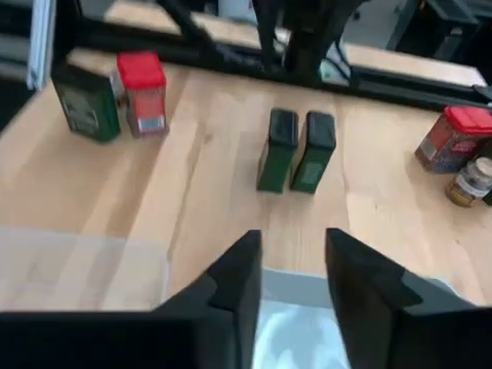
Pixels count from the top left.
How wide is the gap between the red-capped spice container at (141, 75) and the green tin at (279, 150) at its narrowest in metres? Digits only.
0.12
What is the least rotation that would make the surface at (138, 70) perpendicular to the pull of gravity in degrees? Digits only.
2
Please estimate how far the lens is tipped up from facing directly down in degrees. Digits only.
40
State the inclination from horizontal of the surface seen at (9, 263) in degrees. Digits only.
0
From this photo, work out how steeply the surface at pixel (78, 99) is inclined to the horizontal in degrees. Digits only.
89
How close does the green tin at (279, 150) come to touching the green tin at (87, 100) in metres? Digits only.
0.17
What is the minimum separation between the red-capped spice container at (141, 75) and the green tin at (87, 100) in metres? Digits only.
0.01
